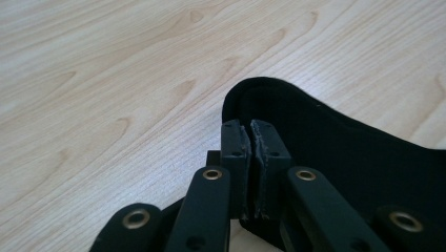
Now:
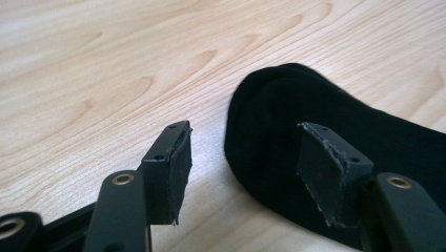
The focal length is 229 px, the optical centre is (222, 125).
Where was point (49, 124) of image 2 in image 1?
[24, 181]
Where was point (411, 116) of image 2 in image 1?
[411, 136]
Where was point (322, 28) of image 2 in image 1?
[308, 42]
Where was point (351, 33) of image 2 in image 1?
[340, 44]
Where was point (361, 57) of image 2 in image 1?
[352, 71]
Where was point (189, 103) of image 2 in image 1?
[169, 144]
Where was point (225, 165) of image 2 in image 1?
hidden
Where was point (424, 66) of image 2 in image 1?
[422, 76]
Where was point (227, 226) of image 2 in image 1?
out of view
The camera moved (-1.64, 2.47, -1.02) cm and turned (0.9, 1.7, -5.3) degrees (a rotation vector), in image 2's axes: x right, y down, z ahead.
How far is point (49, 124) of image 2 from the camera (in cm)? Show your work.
Match in image 1: (24, 181)
Lens distortion: small
Corrected for the turn = (24, 181) rotated by (-0.9, -1.7, 5.3) degrees = (6, 167)
Parallax in x = 6 - 49 = -43 px
Pixels from centre = 6 - 222 = -216 px
Depth = (focal length · move right - pixels from centre · move ahead) / parallax = (229 · (-1.64) - (-216) · (-1.02)) / (-43) = (-375.56 - 220.32) / (-43) = -595.88 / (-43) = 13.9 cm
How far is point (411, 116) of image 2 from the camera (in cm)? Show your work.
Match in image 1: (411, 136)
Lens distortion: small
Corrected for the turn = (411, 136) rotated by (-0.9, -1.7, 5.3) degrees = (398, 156)
Parallax in y = 156 - 116 = 40 px
Pixels from centre = 156 - 125 = 31 px
Depth = (focal length · move down - pixels from centre · move ahead) / parallax = (229 · 2.47 - 31 · (-1.02)) / 40 = (565.63 - (-31.62)) / 40 = 597.25 / 40 = 14.9 cm
